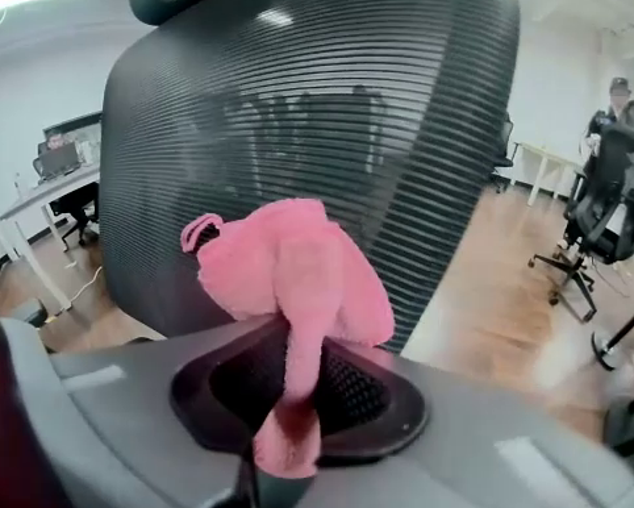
I'm checking: the spot at <254, 350> further than 2 in from the camera?
[A] No
[B] Yes
B
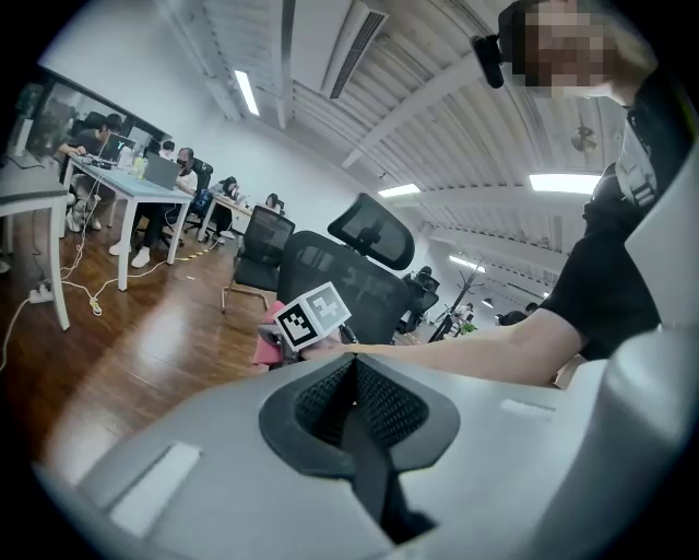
I'm checking: the spot at <282, 136> further than 50 in from the camera?
[A] Yes
[B] No
A
